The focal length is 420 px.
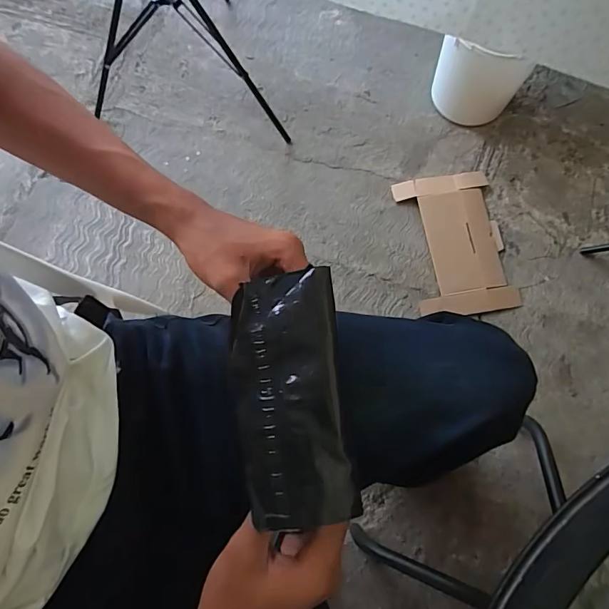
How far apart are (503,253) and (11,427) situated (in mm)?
1034

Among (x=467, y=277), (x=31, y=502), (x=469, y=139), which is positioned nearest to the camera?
(x=31, y=502)

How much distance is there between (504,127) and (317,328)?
1.086 m

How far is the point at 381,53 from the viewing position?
3.902 feet

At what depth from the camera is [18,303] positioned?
288mm

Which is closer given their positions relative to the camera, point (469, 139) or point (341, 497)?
point (341, 497)

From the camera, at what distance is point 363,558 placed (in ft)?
2.808

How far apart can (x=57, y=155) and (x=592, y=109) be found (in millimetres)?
1328

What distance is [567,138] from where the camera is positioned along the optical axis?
111.8 cm

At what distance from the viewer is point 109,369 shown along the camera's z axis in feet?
1.277

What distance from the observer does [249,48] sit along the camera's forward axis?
47.69 inches

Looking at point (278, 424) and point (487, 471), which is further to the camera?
point (487, 471)

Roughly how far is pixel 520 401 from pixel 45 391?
0.399 metres

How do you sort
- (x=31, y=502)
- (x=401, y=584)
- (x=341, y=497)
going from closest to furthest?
(x=341, y=497) → (x=31, y=502) → (x=401, y=584)

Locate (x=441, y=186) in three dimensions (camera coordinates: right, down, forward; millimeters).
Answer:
(343, -295, 1054)

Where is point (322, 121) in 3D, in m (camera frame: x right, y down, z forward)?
(0.049, -0.493, 1.137)

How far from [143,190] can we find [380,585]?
2.850ft

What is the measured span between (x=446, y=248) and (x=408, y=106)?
1.373 feet

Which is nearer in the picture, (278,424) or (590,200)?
(278,424)

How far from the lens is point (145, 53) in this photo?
3.951ft

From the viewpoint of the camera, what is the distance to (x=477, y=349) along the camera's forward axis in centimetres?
40.7

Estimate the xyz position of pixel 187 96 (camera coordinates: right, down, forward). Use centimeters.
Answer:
(-32.3, -57.5, 116.8)

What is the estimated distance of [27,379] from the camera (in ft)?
0.884
